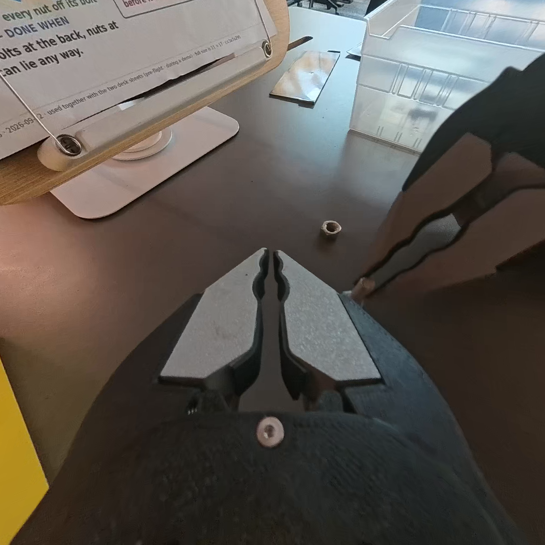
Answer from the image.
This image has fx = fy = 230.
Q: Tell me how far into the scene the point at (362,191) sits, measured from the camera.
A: 9.7 in
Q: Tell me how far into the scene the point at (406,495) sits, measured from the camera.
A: 1.6 in
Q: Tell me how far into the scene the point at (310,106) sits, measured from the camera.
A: 13.3 in
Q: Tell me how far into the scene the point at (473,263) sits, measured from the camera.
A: 4.6 in
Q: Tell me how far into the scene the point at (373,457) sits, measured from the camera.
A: 1.8 in
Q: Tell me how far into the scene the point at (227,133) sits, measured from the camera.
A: 11.8 in
